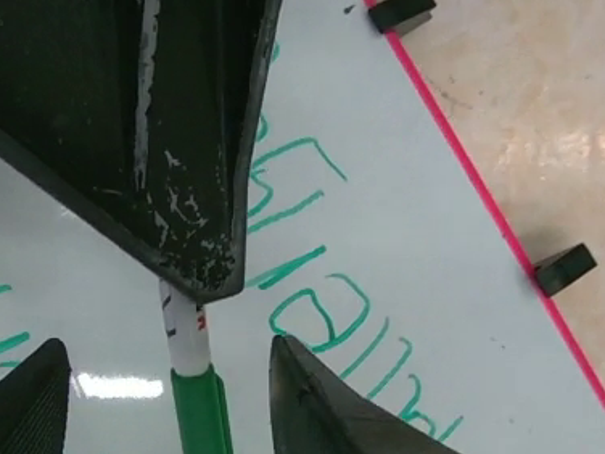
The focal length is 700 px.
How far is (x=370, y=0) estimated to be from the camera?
0.341 meters

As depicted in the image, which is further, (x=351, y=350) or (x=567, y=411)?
(x=567, y=411)

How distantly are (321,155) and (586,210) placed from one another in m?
0.152

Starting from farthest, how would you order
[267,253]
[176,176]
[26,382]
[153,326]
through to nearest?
[267,253], [153,326], [176,176], [26,382]

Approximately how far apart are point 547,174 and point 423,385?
133 mm

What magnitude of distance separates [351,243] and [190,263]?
0.173 metres

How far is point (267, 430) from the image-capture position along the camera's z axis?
0.277m

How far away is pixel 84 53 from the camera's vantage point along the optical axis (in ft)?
0.373

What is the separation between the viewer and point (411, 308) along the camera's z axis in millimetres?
322

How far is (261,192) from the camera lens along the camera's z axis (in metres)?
0.294

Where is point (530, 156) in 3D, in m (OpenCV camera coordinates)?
(0.111, -0.034, 0.379)

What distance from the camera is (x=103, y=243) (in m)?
0.255

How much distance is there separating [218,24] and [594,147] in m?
0.294

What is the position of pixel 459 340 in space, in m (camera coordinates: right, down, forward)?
(0.069, 0.052, 0.332)

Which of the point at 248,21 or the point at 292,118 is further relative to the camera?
the point at 292,118

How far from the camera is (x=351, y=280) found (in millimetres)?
308

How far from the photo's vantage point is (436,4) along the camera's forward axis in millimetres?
368

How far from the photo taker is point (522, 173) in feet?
1.250

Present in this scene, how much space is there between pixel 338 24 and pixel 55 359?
0.241 metres

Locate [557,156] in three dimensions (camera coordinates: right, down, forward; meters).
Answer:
(0.124, -0.034, 0.378)

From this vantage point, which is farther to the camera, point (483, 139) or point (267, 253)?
point (483, 139)

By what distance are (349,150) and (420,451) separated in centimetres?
23.3

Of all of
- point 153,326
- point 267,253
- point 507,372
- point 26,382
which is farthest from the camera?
point 507,372
